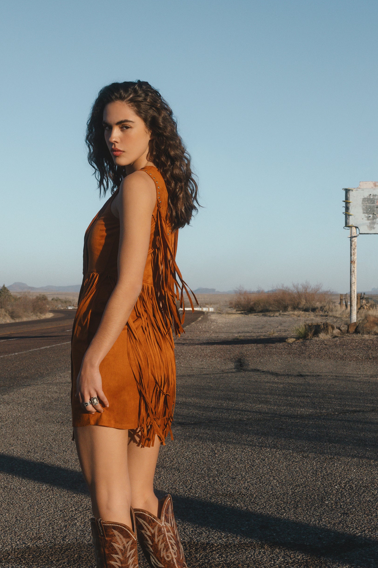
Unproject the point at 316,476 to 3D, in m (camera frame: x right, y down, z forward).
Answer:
(0.89, 1.34, 5.10)

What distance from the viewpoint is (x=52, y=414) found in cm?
785

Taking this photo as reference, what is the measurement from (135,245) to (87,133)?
2.39ft

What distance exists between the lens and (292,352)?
50.6 ft

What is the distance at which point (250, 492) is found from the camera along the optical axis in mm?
4733

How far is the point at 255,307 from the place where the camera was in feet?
182

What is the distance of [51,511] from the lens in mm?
4406

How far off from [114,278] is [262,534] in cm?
207

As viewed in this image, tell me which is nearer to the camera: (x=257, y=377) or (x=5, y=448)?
(x=5, y=448)

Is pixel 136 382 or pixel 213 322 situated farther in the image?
pixel 213 322

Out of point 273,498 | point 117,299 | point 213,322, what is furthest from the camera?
point 213,322

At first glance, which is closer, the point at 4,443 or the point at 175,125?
the point at 175,125

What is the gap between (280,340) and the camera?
62.2 feet

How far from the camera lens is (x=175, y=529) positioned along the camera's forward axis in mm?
2572

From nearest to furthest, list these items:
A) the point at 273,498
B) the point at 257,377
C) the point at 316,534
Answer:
the point at 316,534 < the point at 273,498 < the point at 257,377

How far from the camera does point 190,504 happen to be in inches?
177

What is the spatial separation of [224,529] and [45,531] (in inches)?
38.0

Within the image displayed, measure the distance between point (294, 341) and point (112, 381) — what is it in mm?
16235

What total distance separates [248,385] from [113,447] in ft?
26.0

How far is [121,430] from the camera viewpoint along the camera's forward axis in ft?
7.97

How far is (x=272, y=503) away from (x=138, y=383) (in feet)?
7.72

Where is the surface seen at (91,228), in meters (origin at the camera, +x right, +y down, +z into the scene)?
(-0.33, -0.19, 2.51)

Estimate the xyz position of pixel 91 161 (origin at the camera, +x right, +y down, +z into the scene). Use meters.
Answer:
(-0.39, -0.49, 2.93)
